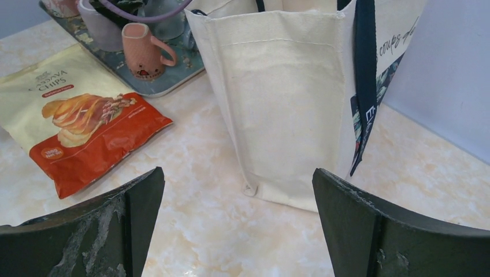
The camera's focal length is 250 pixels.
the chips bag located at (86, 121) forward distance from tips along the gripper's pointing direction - 20.9 cm
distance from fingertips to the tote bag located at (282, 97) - 15.0 cm
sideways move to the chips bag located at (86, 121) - left by 25.8 cm
